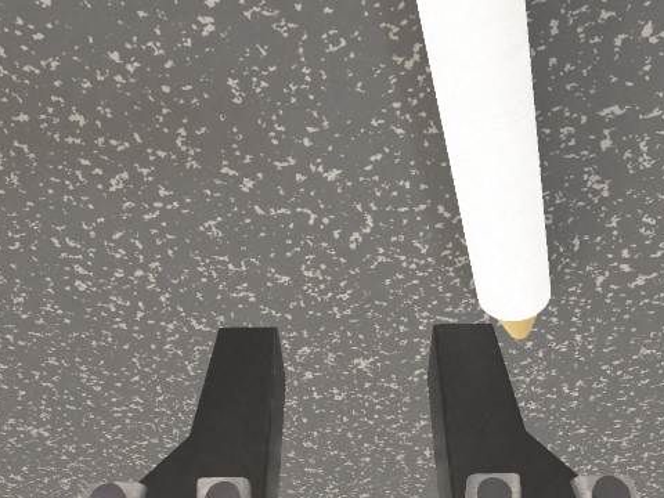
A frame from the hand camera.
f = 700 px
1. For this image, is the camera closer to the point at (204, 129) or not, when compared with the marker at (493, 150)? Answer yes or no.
no
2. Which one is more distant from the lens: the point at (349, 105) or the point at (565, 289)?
the point at (565, 289)
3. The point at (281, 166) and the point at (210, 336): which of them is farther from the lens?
the point at (210, 336)
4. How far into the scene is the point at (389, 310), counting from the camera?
0.201 meters
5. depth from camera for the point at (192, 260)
0.189 meters
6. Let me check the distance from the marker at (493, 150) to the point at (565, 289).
0.073 meters
